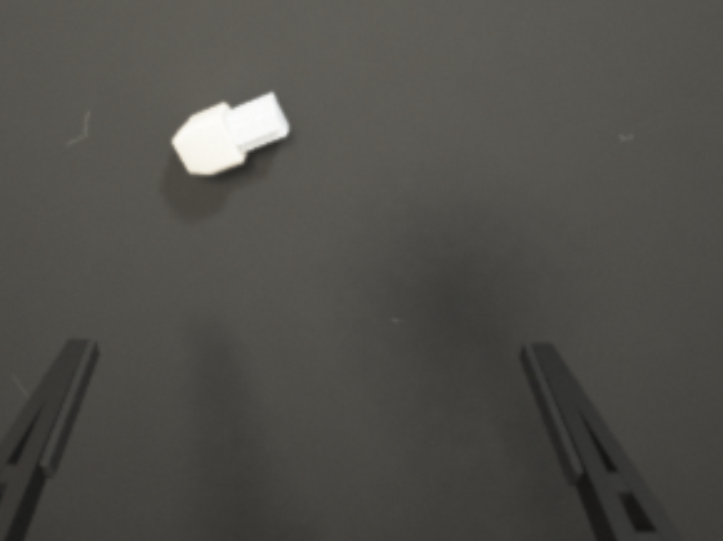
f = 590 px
The depth of the plug at 228,135 is 6.4 in.
The depth of the spot at 170,427 is 9.9 in.
The depth of the spot at 502,225 is 7.9 in.
The depth of the spot at 23,160 is 7.0 in.
The depth of the spot at 190,302 is 8.4 in.
